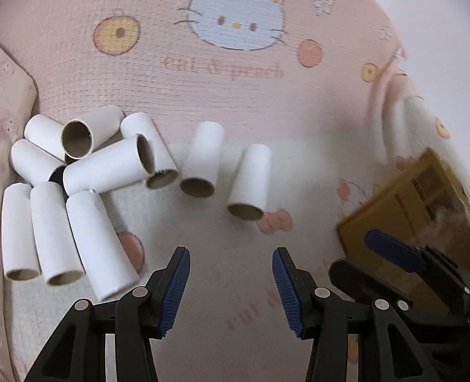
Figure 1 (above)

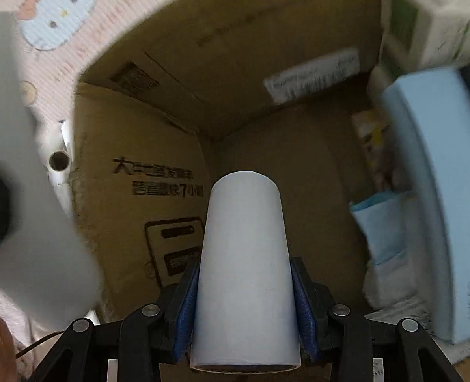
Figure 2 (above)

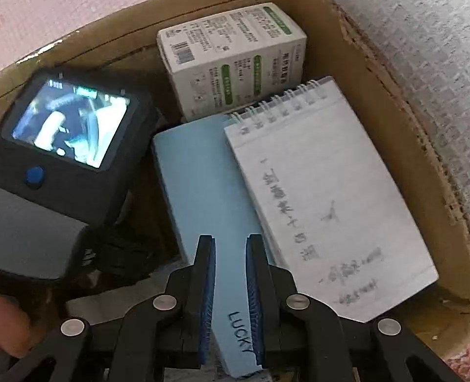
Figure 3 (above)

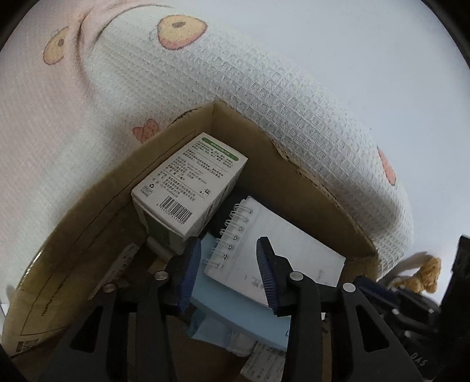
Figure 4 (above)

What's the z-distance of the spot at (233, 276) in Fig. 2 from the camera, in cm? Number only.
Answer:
9
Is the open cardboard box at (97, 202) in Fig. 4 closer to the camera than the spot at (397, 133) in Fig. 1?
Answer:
yes
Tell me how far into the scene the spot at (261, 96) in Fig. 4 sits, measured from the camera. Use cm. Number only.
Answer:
13
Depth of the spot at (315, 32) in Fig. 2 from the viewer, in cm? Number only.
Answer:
14
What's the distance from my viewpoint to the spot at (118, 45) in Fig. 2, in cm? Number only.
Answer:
12
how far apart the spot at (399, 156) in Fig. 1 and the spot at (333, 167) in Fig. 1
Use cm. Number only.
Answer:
20
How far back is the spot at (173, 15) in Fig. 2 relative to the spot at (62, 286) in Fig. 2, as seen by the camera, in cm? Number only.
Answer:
3
